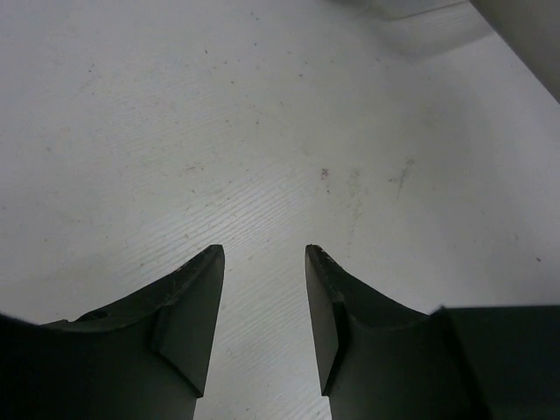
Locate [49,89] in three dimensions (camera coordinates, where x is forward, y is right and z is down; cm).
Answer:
(26.4, -17.5, -9.8)

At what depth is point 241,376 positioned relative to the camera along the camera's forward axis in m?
0.231

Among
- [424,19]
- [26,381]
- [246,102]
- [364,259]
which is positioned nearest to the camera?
[26,381]

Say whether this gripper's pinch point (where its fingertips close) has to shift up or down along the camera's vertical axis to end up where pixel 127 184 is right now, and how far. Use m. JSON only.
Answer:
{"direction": "up", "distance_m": 0.040}

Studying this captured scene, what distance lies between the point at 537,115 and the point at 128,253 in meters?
0.502

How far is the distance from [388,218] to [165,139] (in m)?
0.205

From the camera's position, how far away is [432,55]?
41.2cm

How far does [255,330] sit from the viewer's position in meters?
0.244

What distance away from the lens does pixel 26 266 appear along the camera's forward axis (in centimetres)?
21.8

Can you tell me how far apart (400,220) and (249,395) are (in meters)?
0.195

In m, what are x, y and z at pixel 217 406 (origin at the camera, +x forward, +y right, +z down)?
(0.221, -0.037, 0.125)

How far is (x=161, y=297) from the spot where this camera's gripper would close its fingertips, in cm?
6.6

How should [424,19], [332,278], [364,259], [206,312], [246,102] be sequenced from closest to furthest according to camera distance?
[332,278] → [206,312] → [364,259] → [246,102] → [424,19]

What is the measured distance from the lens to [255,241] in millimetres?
267

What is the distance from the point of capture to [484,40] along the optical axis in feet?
1.492

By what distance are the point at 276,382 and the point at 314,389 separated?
2.8 centimetres

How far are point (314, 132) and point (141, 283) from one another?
19.9 cm

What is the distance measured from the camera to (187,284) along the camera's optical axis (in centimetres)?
10.0

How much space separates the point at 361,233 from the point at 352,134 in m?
0.101

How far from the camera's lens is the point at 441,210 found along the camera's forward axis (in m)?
0.331

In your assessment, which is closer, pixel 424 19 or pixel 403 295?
pixel 403 295

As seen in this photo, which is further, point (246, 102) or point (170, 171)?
point (246, 102)

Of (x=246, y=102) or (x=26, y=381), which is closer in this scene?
(x=26, y=381)

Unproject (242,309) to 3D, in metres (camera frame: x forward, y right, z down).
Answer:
(0.247, -0.022, 0.068)

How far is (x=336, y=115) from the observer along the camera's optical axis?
1.100ft

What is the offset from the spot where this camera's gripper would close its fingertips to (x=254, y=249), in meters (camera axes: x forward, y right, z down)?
(0.115, -0.010, 0.010)

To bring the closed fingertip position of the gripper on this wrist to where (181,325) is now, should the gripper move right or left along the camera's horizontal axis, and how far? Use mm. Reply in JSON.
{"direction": "left", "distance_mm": 20}
